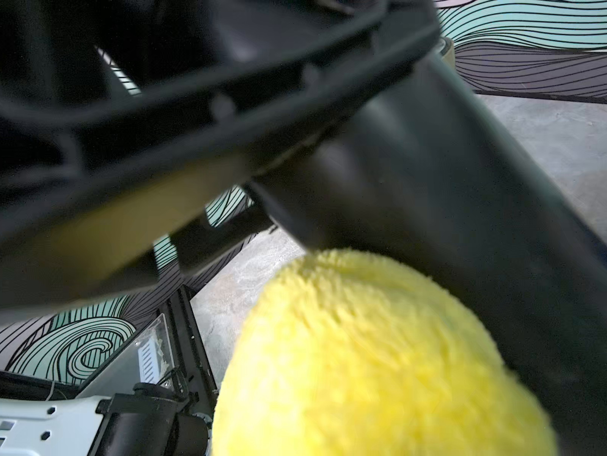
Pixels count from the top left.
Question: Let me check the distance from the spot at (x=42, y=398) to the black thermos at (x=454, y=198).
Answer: Somewhere around 0.782 m.

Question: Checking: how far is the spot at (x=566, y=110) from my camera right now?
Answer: Estimated at 0.398 m.

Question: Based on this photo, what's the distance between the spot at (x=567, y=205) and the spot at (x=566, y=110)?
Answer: Roughly 0.518 m in a straight line.

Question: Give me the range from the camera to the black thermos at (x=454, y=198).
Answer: I'd say 0.062 m.

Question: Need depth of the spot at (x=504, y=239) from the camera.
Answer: Roughly 0.062 m from the viewpoint.

